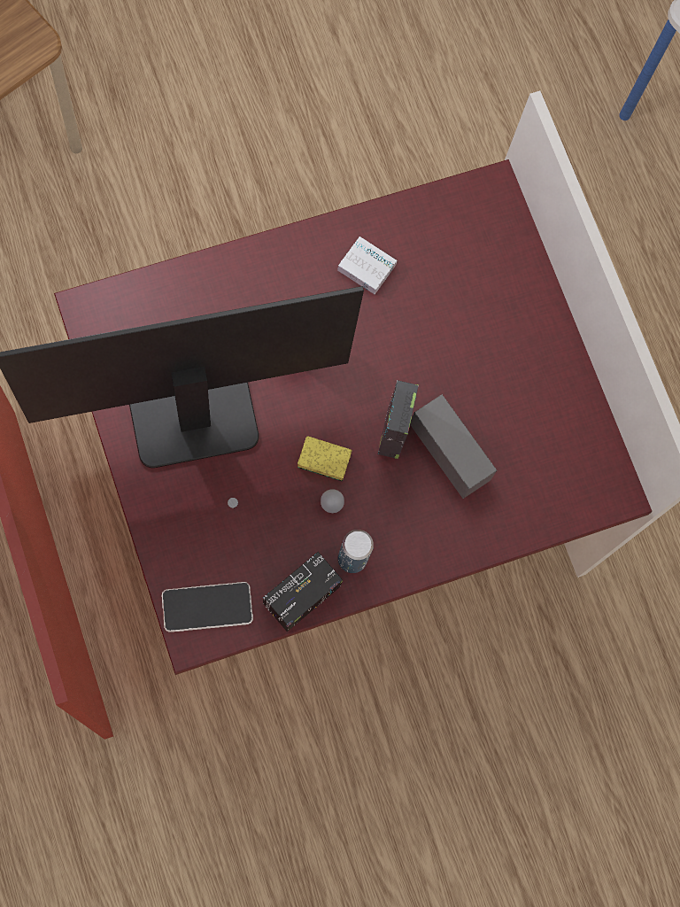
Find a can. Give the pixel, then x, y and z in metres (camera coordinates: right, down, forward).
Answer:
(355, 551), at (0.026, 0.166, 2.431)

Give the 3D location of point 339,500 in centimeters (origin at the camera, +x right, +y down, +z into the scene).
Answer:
(-0.1, 8.3, 255.0)

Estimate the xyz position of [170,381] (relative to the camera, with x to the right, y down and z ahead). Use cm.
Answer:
(-28.3, -12.0, 238.8)

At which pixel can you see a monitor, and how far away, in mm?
(185, 372), 2342 mm

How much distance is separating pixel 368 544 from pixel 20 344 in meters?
1.225

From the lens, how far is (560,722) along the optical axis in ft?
10.307

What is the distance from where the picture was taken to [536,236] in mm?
2750

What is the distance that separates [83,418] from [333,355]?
39.04 inches

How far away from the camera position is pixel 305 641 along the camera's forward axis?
3152 millimetres

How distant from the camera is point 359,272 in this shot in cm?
268.0

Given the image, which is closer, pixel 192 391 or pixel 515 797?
pixel 192 391

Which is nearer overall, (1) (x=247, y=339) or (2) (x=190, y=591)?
(1) (x=247, y=339)

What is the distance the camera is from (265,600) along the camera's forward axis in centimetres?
248.0

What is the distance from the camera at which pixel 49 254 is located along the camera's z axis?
334.8cm

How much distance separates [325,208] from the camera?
3423 millimetres

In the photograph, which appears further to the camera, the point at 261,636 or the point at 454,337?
the point at 454,337

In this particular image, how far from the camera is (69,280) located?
10.941ft

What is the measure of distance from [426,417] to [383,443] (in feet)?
0.301

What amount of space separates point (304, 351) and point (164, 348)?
267mm
